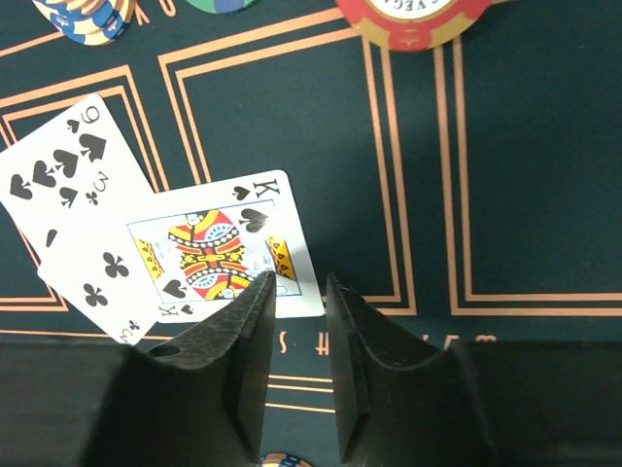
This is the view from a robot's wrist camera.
Is pixel x=180, y=369 farther from the camera than pixel x=339, y=239, or is it the other way around? Pixel x=339, y=239
How much farther from the viewer is pixel x=499, y=240 than pixel x=529, y=363? ~93 mm
distance from camera to pixel x=33, y=288? ~208 mm
What's the z-distance of pixel x=556, y=179 from the camera? ~113 mm
